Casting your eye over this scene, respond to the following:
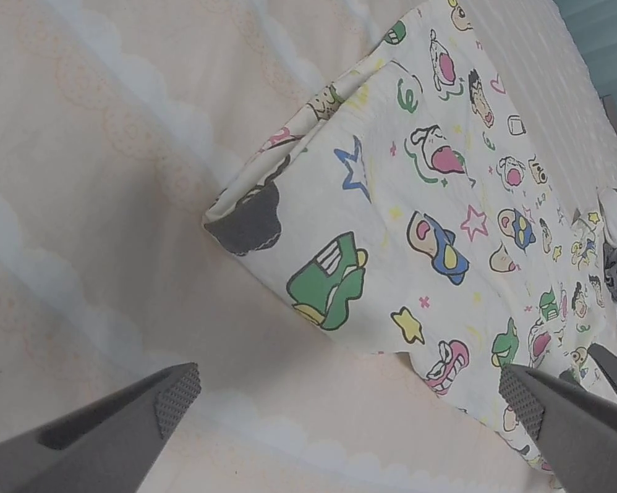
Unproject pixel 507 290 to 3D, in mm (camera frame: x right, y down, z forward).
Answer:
(158, 38, 227)

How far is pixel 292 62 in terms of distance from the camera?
153 millimetres

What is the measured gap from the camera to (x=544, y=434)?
65 mm

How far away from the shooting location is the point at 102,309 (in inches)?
4.13

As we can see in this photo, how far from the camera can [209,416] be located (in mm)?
122

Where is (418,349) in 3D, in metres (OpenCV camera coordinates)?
(0.056, 0.054, 0.157)

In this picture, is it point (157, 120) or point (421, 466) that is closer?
point (157, 120)

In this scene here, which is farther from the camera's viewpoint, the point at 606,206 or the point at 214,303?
the point at 606,206

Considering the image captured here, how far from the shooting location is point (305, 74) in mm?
157

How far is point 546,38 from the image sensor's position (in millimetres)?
508

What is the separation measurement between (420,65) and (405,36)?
25 millimetres

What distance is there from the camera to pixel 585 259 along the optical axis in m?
0.411

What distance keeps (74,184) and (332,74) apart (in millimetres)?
140

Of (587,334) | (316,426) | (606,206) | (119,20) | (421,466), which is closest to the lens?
(119,20)

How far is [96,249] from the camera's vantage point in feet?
0.344

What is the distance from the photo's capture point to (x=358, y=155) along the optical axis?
0.381 ft

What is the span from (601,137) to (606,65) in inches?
29.79

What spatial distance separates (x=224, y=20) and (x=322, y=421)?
200 millimetres

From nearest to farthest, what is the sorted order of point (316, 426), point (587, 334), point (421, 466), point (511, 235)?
point (316, 426) → point (421, 466) → point (511, 235) → point (587, 334)

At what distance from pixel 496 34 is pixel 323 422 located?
46.6 centimetres

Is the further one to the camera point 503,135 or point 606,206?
point 606,206

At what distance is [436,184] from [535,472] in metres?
0.381

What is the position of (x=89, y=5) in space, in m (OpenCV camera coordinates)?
(-0.097, -0.098, 0.100)
